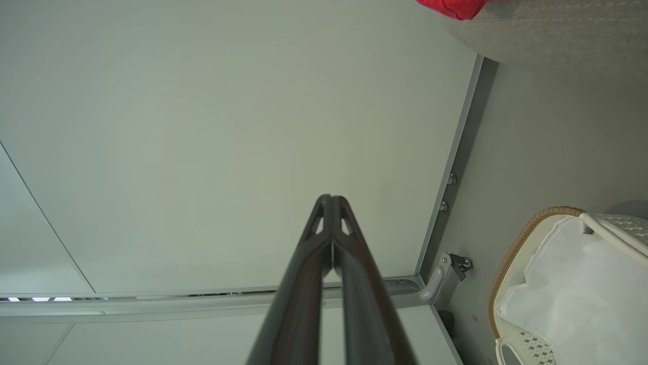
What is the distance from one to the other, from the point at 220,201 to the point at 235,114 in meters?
0.24

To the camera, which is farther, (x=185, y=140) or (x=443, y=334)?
(x=443, y=334)

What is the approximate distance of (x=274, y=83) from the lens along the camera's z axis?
1.832ft

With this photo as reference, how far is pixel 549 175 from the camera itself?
0.47m

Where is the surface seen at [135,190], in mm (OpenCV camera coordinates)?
(-483, 23, 624)

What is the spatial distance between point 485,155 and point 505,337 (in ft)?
1.40

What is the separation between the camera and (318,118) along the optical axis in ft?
1.99

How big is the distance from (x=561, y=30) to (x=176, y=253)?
0.90m

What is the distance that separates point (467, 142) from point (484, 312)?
476mm

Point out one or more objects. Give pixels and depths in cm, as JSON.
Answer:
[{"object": "seat", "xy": [547, 30], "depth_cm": 17.0}]

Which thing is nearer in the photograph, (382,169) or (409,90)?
(409,90)

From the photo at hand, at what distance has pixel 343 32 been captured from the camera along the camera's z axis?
52.3 centimetres

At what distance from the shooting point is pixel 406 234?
0.82 m

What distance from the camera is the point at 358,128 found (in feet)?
2.06

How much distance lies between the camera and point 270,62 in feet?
1.76

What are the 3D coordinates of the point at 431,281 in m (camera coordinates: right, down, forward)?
(0.334, 0.308, 0.761)

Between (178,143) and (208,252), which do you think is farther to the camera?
(208,252)

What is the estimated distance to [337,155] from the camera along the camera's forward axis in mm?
660
